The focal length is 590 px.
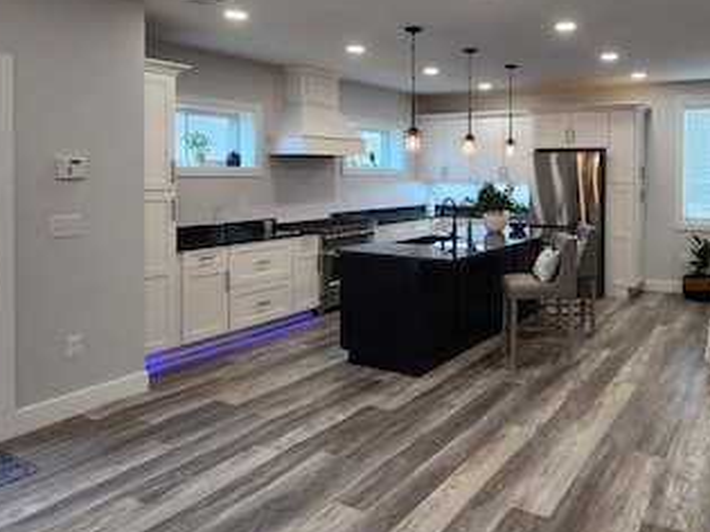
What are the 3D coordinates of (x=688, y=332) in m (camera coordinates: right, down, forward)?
(3.13, 0.63, 5.23)

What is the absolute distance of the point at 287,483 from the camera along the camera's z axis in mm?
3177

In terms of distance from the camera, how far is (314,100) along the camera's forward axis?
6.46 m

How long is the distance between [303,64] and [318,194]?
1564 mm

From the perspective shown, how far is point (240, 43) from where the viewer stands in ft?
17.3

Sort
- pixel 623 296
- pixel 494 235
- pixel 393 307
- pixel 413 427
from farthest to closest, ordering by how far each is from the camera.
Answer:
pixel 623 296
pixel 494 235
pixel 393 307
pixel 413 427

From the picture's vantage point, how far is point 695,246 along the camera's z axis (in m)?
6.56

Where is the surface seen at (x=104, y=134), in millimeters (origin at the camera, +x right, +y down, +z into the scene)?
(-1551, -886, 4082)

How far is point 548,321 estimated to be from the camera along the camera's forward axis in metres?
5.89

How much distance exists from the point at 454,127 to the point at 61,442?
6.02 metres

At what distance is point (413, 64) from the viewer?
5.89 meters

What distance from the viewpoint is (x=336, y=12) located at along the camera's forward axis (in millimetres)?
4024

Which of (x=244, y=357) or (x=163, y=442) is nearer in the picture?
(x=163, y=442)

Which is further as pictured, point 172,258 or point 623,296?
point 623,296

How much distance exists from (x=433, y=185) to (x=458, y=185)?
42 centimetres

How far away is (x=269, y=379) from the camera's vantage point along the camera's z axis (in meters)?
4.62

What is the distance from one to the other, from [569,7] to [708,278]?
4281 mm

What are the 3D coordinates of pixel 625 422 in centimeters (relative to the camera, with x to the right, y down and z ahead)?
(165, 94, 353)

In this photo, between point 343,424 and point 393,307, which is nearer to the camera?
point 343,424

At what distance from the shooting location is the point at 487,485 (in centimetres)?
299

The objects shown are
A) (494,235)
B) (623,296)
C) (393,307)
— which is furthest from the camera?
(623,296)

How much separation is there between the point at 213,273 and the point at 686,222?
535cm

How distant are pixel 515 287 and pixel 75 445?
9.66 feet
